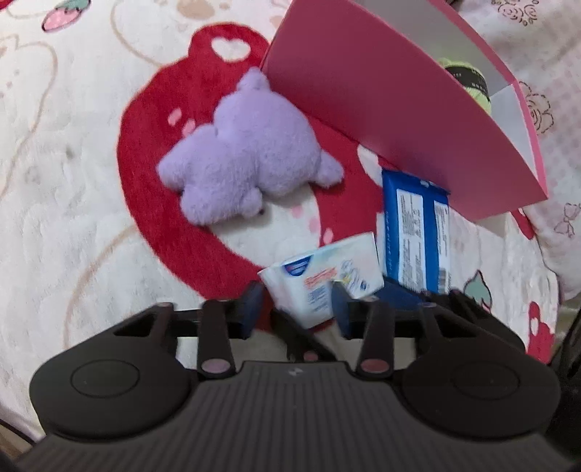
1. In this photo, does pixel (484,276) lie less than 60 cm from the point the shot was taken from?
Yes
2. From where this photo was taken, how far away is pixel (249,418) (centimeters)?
4.5 cm
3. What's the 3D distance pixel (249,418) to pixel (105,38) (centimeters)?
28.9 cm
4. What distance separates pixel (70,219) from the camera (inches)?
4.8 in
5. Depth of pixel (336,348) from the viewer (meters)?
0.172 m
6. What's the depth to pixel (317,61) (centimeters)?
15.9 cm
